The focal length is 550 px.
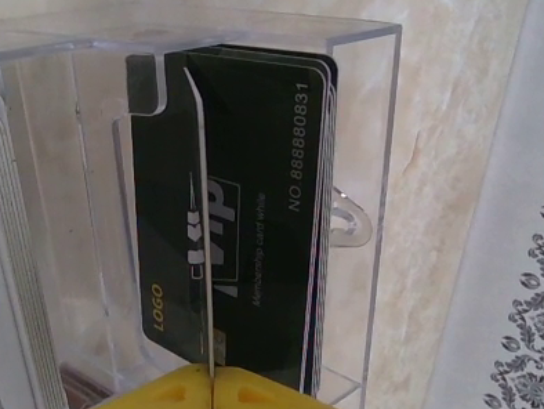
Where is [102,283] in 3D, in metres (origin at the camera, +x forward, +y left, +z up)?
(0.198, 0.063, -0.030)

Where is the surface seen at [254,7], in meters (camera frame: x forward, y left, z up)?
(0.215, 0.007, 0.078)

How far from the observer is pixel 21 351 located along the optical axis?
12.5cm

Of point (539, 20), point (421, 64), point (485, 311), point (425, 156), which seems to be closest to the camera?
point (421, 64)

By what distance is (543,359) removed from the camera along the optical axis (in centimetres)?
46.9

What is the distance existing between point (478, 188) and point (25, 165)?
36.5cm

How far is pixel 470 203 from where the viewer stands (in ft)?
1.42

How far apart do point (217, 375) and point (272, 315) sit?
0.04 m

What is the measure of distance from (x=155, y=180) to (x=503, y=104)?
370 millimetres

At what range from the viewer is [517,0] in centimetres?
38.3

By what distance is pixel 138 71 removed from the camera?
108 millimetres

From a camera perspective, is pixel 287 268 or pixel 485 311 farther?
pixel 485 311

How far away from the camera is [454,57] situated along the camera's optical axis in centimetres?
34.5

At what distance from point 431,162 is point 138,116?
281 millimetres

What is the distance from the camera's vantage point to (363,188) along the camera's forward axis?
317mm

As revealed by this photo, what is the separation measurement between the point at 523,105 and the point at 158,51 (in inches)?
15.65

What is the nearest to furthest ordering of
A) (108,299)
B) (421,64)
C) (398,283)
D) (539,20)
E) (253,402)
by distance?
1. (253,402)
2. (108,299)
3. (421,64)
4. (398,283)
5. (539,20)

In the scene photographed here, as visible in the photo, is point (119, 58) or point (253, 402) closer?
point (253, 402)

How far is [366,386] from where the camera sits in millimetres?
398

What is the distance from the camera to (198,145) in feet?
0.36

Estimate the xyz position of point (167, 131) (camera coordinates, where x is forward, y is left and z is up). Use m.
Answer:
(0.118, 0.023, 0.016)

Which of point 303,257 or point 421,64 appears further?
point 421,64

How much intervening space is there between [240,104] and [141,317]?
0.08 m
